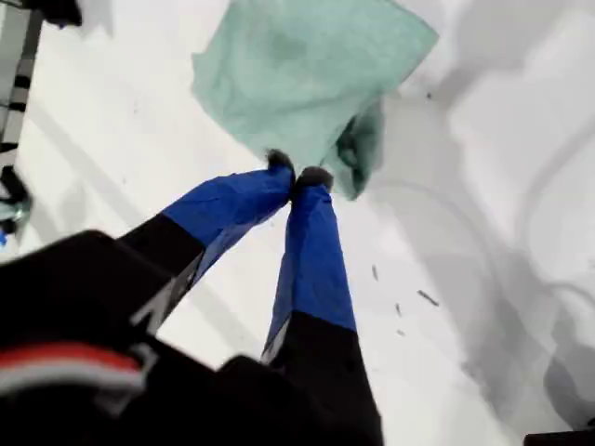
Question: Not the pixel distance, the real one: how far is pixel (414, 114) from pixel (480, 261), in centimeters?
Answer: Around 10.6 cm.

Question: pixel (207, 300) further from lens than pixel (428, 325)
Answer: yes

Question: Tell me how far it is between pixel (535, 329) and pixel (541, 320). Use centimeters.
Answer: I'd say 0.8 cm.

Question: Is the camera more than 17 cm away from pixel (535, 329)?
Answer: yes

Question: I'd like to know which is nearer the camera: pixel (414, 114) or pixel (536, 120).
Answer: Pixel (536, 120) is closer.

